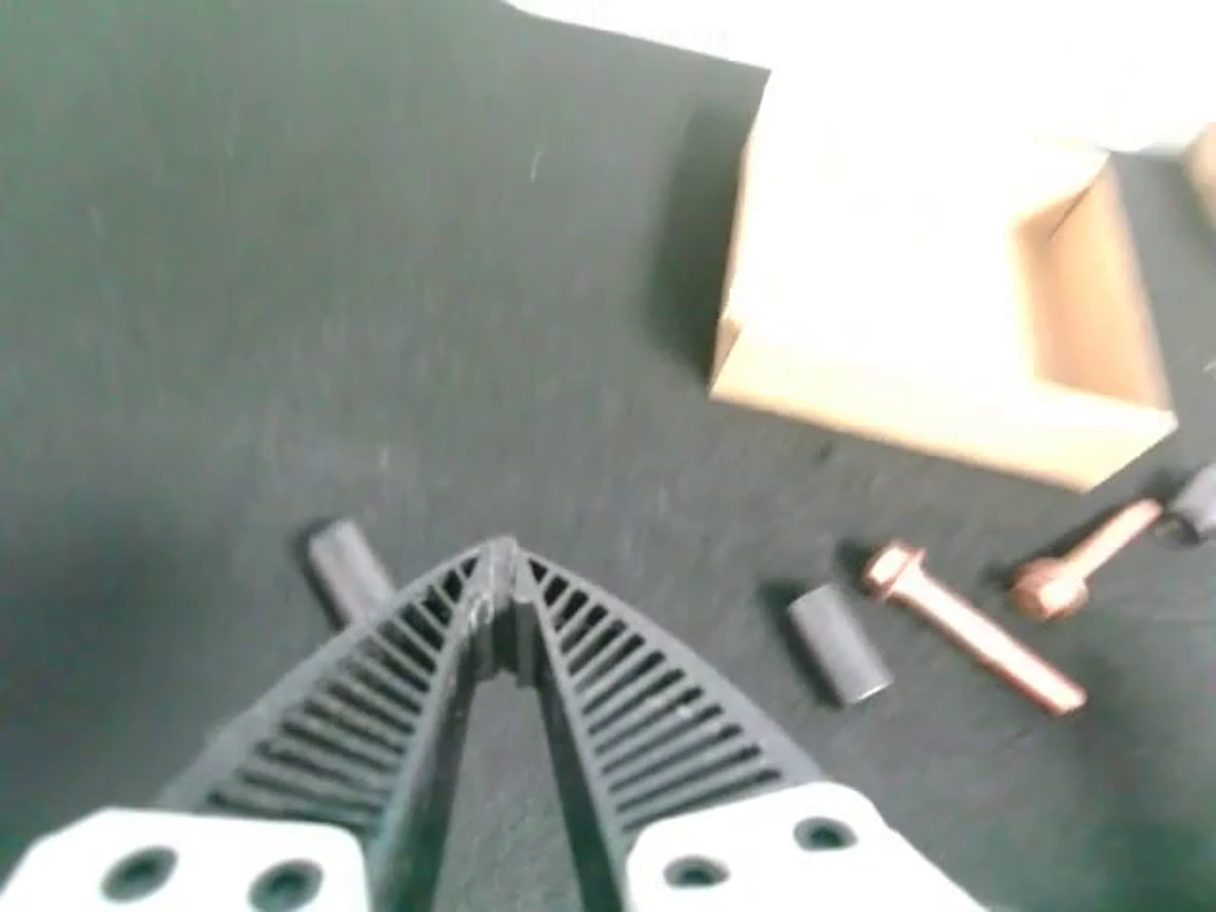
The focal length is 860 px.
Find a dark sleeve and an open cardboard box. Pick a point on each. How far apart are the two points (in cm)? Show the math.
Dark sleeve: at (346, 572), depth ≈ 26.3 cm
Open cardboard box: at (931, 285), depth ≈ 37.4 cm
Offset in the image plane ≈ 24.7 cm
Depth offset = 37.4 − 26.3 = 11.1 cm
Distance = √(offset in the image plane² + depth offset²) = √(24.7² + 11.1²) = 27.1 cm
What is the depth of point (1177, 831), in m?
0.270
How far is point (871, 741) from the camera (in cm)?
26.7
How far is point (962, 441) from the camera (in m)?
0.327
